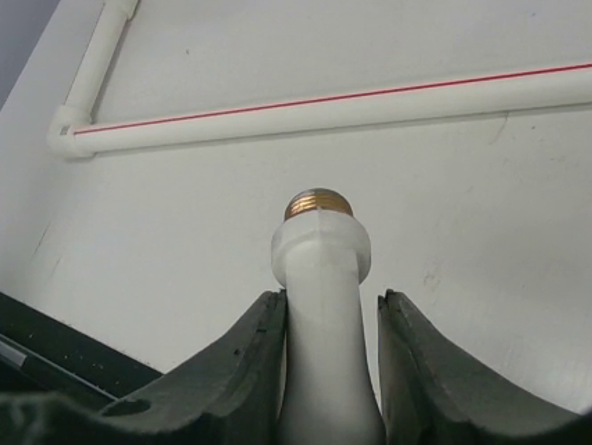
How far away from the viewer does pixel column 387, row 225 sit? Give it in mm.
roughly 334 mm
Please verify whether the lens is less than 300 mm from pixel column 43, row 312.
no
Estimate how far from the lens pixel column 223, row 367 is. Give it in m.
roughly 0.092 m
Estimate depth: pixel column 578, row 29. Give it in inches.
roughly 12.4 in
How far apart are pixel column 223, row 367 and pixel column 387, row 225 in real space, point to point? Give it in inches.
roughly 9.9 in
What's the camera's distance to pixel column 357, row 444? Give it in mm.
roughly 101 mm
